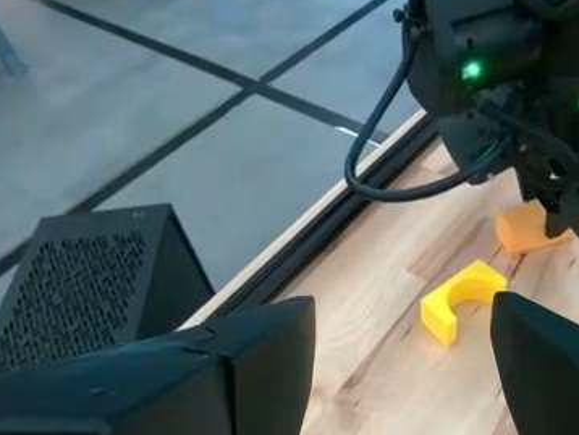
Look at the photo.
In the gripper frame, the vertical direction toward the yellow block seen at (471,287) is down.
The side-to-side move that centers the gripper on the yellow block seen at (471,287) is 8 cm right.
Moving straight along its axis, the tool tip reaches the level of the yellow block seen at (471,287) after 27 cm.
